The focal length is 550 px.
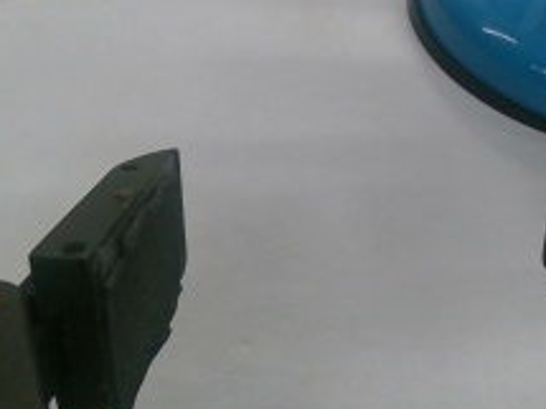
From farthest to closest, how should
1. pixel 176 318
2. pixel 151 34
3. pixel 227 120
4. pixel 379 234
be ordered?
pixel 151 34 > pixel 227 120 > pixel 379 234 > pixel 176 318

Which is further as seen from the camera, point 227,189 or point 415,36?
point 415,36

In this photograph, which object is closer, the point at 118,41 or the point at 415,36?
the point at 118,41

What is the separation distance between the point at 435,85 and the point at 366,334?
112 millimetres

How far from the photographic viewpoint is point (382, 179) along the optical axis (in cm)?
18.3

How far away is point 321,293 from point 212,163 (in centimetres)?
5.6

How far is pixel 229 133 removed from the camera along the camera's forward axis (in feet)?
0.617

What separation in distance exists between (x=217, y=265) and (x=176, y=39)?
0.330ft

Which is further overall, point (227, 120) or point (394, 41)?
point (394, 41)

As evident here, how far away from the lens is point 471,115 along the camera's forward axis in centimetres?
20.6

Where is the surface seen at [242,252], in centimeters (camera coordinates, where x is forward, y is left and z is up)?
(16.1, 0.8, -1.4)

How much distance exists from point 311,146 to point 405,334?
7.1cm

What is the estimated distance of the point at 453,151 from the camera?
19.4 cm

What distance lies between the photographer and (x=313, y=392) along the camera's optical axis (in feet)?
0.457

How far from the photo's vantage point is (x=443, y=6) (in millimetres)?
216

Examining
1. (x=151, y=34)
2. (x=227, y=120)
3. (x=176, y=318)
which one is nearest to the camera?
(x=176, y=318)

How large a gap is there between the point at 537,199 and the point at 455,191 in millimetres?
29

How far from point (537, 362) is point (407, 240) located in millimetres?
49

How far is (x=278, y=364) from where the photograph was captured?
0.143 metres

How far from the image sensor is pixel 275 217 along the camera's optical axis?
6.67 inches

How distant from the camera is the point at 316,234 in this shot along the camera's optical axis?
0.548 ft

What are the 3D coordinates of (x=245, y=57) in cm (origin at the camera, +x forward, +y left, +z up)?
(21.2, 1.0, 5.7)

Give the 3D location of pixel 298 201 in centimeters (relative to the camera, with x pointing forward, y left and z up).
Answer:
(17.4, -0.8, 0.1)
